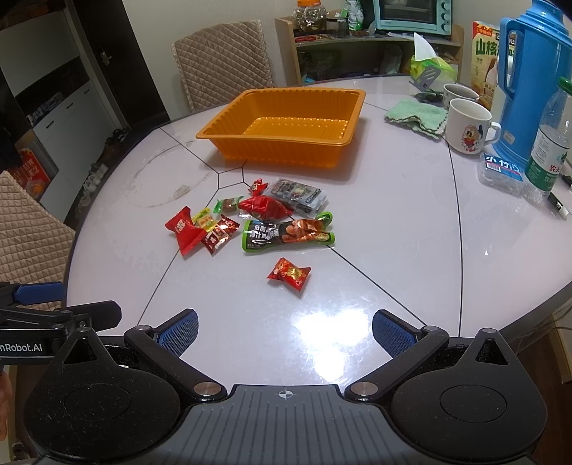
range delta the spot at pixel (200, 149) minus the green-and-black pouch seen at (288, 233)	0.21 m
the round white table seen at (393, 215) distance from viewpoint	0.35 m
the grey packet seen at (299, 195) or the green cloth seen at (417, 116) farther away	the green cloth
